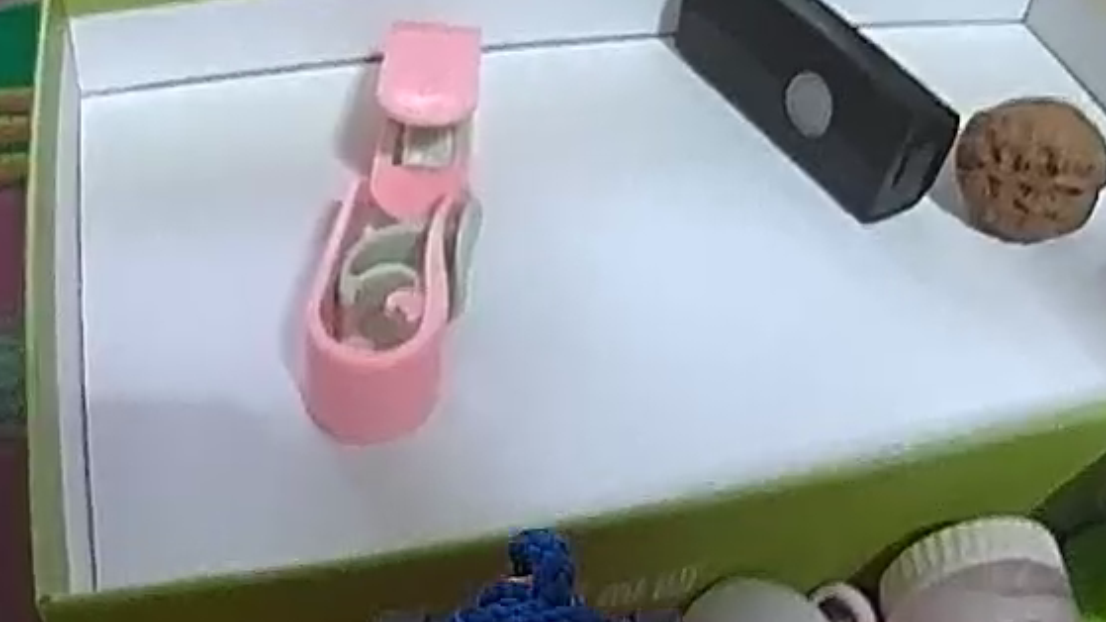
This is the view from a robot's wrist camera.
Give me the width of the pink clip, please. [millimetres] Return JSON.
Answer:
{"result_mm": 23}
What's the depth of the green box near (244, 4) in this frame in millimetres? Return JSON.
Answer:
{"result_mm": 236}
